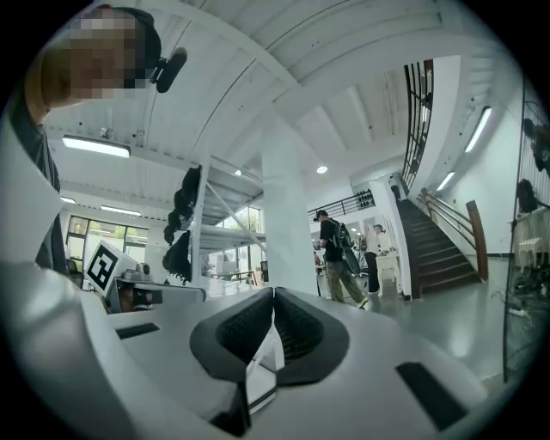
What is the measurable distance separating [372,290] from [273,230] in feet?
9.482

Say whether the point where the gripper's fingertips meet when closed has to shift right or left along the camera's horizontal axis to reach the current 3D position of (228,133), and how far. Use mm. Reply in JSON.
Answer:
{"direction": "left", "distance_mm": 621}

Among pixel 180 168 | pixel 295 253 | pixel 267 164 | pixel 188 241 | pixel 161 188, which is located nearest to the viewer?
pixel 188 241

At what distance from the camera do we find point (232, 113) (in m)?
1.201

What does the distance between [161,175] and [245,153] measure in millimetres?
1808

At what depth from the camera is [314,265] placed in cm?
85.8

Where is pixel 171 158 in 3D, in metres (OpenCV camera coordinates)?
(-1.624, -0.992, 1.569)

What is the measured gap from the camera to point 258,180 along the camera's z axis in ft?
3.426

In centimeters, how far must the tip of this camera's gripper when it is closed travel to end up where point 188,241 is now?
61.3

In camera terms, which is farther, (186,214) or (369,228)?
(369,228)

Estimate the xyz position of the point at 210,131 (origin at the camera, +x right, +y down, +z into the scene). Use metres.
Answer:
(-0.851, -1.186, 1.369)

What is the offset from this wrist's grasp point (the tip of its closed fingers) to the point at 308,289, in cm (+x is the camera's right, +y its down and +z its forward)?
(21.0, 36.5, 62.9)

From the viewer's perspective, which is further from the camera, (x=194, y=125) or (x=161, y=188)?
(x=161, y=188)

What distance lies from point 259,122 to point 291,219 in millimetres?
1245

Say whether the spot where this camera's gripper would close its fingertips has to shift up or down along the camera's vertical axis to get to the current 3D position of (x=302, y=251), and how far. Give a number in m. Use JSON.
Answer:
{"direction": "down", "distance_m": 0.131}

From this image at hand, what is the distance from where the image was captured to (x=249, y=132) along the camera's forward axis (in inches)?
53.66

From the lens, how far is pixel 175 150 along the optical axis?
1511 millimetres

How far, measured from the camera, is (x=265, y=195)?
0.935m

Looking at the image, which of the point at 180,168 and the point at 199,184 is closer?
the point at 199,184

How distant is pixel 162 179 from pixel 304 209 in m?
2.795

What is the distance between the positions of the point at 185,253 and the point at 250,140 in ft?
4.722

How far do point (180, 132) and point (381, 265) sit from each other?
3988mm

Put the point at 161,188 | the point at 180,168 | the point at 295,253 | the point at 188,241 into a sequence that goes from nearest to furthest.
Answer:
the point at 188,241, the point at 295,253, the point at 180,168, the point at 161,188

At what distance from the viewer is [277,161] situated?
0.923 metres

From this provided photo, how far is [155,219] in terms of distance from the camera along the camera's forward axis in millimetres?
3620

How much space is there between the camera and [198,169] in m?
0.673

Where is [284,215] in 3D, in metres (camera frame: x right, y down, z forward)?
(0.054, -0.042, 0.808)
